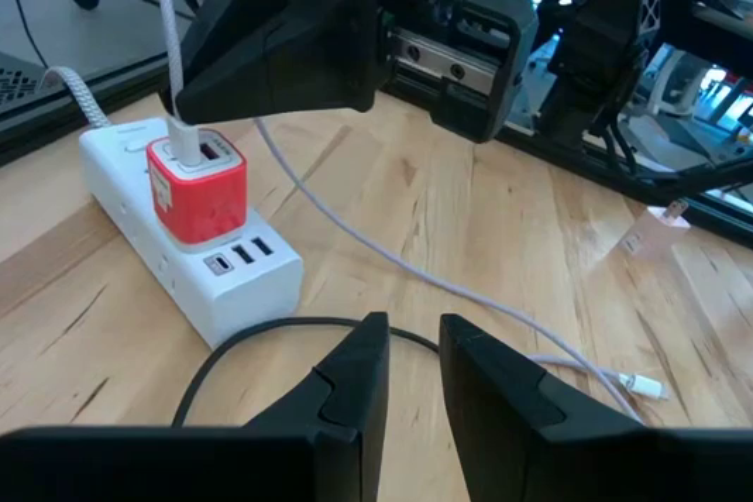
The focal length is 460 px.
Operator: From the camera's view, which side of the gripper is the red charger @ (199,191) on, right or left? Answer in JSON.
Robot: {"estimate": "left"}
Operator: Placing a thin print of this photo face up on a lightbox and looking down, which side would the red charger @ (199,191) appear on: left or right? Answer in JSON.
Robot: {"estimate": "left"}
